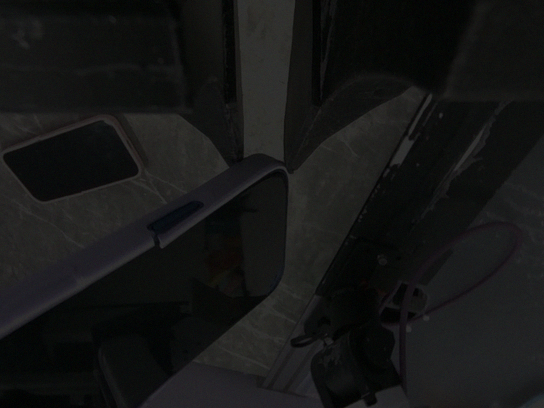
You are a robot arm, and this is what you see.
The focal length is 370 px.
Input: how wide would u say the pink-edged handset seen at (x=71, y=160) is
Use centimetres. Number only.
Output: 8.0
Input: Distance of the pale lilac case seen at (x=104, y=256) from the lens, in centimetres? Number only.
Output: 9.8
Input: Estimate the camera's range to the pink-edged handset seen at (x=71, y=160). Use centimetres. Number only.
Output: 39.7
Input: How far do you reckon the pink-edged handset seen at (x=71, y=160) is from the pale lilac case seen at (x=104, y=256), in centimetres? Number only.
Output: 34.2
